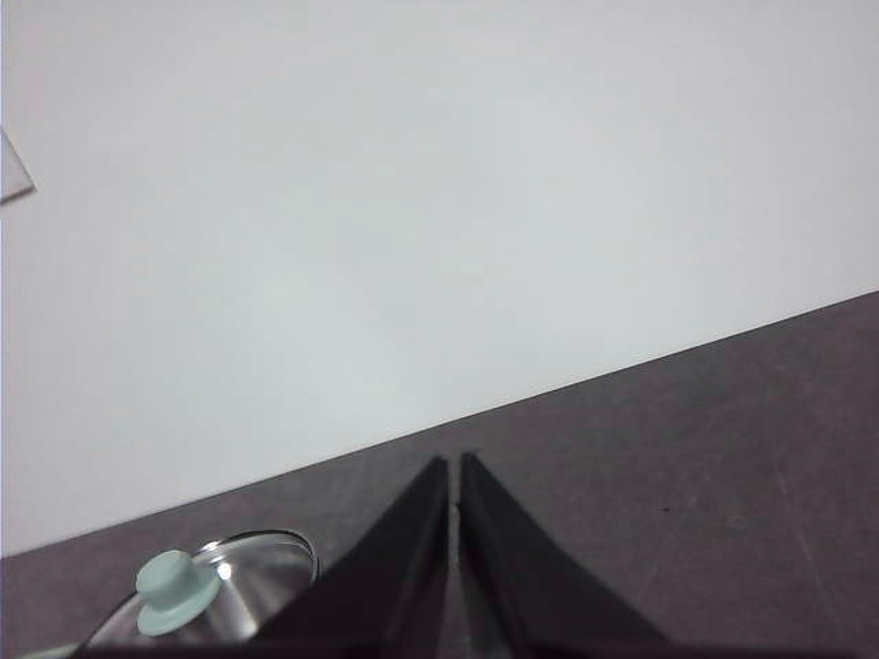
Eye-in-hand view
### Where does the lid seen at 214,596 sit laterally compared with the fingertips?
Left: 13.5 cm.

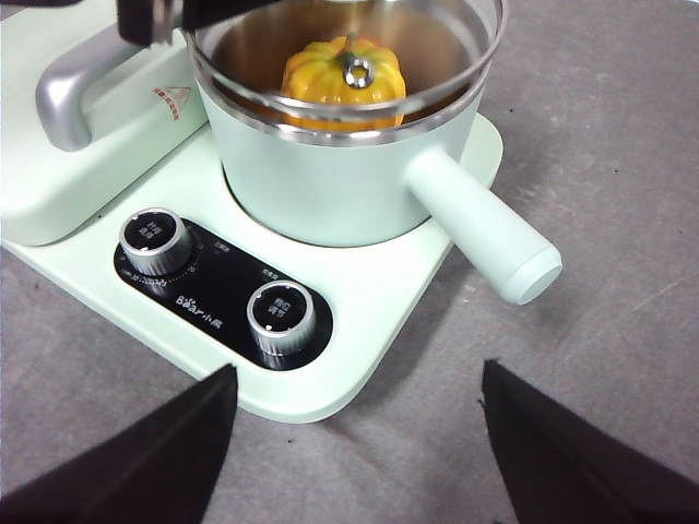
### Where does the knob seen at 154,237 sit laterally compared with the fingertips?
Left: 10.9 cm.

